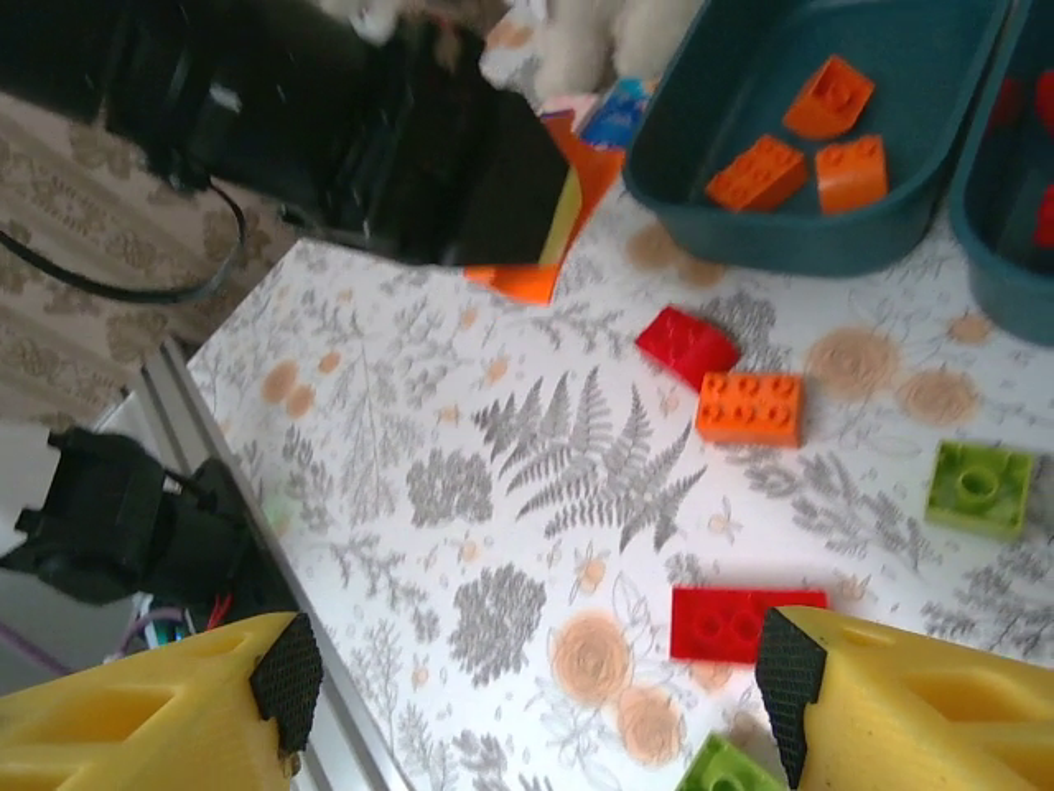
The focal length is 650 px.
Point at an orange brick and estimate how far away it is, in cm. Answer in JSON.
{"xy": [745, 407], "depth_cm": 31.1}
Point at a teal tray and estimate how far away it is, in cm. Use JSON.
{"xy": [748, 53], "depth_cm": 41.8}
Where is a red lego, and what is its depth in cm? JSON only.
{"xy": [715, 622], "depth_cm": 27.2}
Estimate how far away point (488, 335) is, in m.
0.448
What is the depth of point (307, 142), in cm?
17.2
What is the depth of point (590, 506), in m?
0.351
